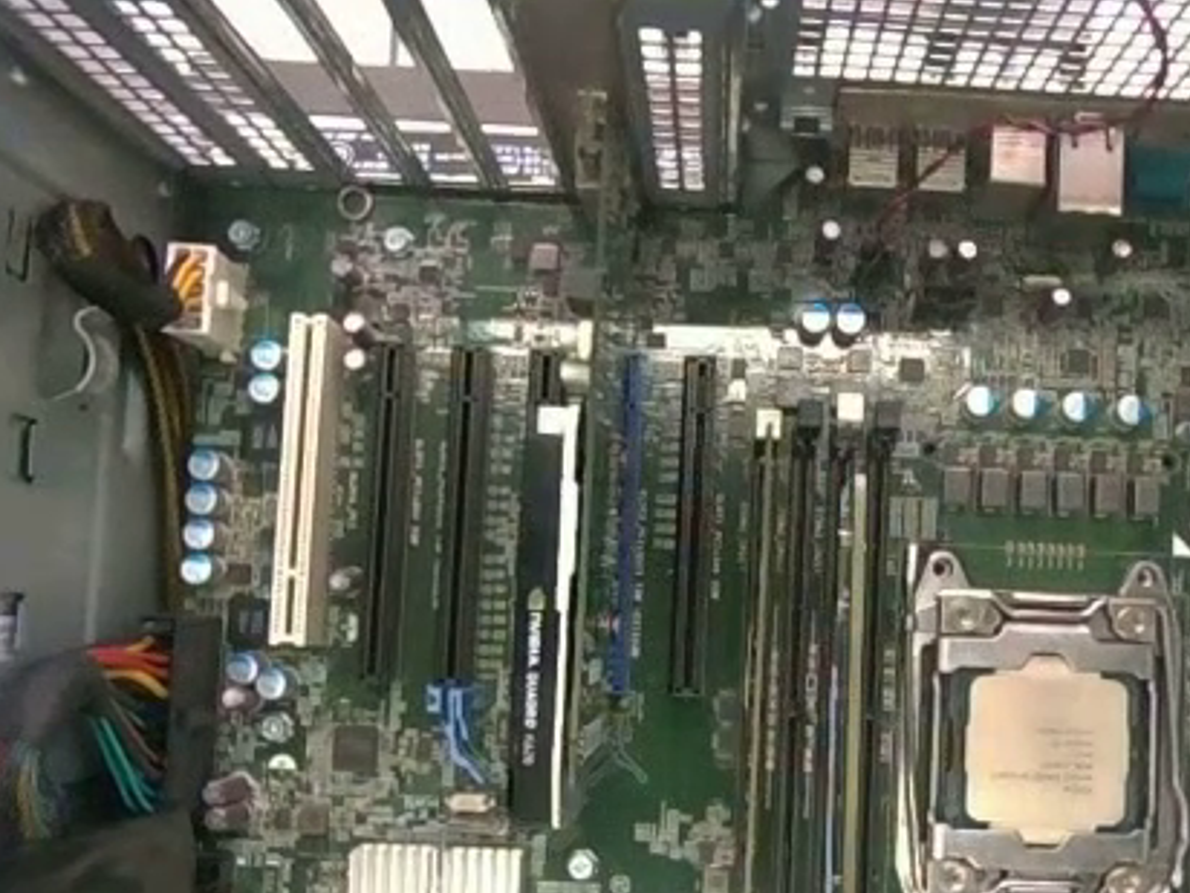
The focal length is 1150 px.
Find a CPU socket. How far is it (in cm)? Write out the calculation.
Pixel: (1041, 799)
Edge pixels: (899, 743), (1179, 750)
Size in pixels = sqrt((1179 - 899)^2 + (750 - 743)^2) = 280 px
True size: about 7.5 cm
Distance from the camera = focal length * true size / size in pixels = 1150 * 7.5 / 280 = 30.8 cm
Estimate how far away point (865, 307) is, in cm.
31.5
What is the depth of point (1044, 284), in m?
0.31
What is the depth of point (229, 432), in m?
0.30
